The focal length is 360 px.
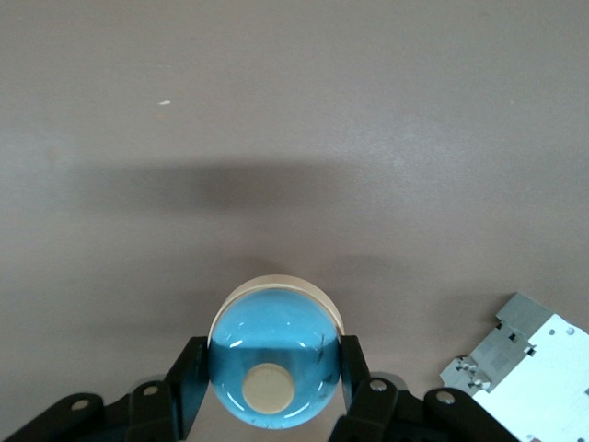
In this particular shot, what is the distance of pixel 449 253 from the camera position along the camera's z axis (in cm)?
21.7

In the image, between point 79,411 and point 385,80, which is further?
point 385,80

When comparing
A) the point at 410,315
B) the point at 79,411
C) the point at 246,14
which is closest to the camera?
the point at 79,411

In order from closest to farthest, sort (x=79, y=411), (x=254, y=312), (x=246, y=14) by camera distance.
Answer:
(x=79, y=411) → (x=254, y=312) → (x=246, y=14)

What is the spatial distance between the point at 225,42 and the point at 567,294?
0.838ft

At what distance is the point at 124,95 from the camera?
0.21 m

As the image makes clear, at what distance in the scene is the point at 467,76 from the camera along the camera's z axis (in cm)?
20.2

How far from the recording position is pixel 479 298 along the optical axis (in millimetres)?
220

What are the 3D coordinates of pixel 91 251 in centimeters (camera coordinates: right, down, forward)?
(-13.1, 1.9, 22.7)

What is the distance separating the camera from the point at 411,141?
8.21 inches

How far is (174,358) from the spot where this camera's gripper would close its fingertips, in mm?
104

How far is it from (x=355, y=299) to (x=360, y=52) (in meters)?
0.15

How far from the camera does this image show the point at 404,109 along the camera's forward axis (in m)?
0.21

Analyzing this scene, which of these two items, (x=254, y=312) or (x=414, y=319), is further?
(x=414, y=319)

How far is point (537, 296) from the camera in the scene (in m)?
0.22

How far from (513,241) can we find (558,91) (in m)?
0.09

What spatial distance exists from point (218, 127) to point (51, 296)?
0.16 m

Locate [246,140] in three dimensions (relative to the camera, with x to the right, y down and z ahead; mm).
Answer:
(-30, -49, 213)

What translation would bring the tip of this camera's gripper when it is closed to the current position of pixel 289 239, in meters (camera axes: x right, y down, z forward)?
(0.006, -0.049, 0.056)

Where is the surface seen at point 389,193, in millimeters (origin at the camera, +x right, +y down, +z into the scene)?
(56, -17, 213)

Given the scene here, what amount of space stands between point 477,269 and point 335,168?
0.11 meters

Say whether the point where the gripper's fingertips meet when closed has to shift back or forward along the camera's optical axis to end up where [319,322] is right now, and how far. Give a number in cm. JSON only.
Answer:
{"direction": "back", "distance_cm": 1.9}

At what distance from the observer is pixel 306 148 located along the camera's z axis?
212 millimetres

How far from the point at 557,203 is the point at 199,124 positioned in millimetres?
218

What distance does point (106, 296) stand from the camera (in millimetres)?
230

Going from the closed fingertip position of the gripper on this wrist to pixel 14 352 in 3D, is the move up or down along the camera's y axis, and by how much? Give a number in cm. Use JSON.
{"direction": "down", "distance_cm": 2.8}

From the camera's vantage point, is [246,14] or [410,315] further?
[410,315]
